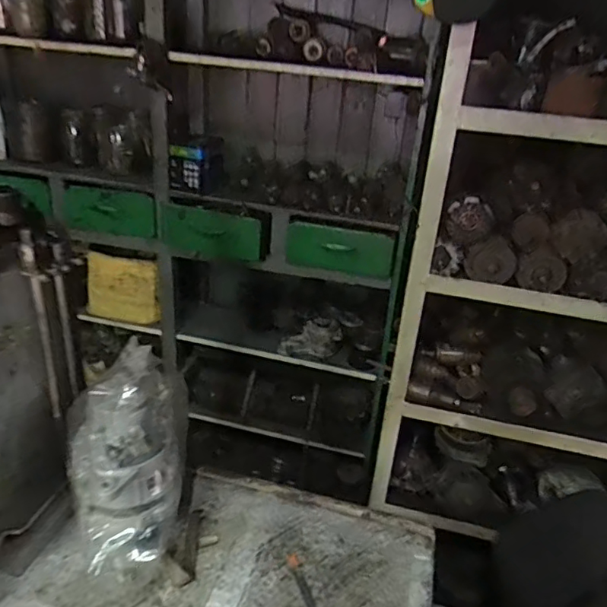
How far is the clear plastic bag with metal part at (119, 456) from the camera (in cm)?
67.7
